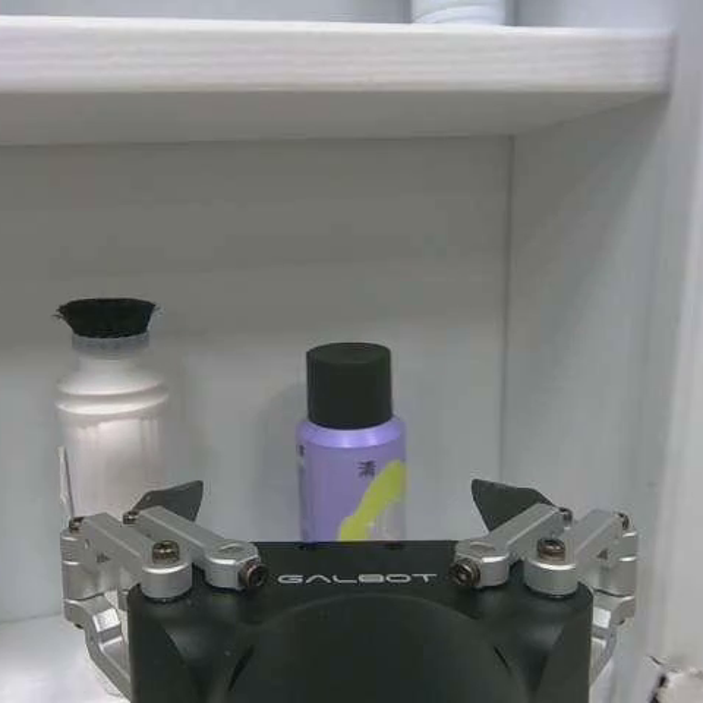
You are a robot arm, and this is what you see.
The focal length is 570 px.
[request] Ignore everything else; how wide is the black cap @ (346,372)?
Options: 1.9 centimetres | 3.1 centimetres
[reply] 3.1 centimetres
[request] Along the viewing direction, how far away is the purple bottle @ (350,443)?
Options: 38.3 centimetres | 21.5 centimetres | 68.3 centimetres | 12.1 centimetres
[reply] 21.5 centimetres
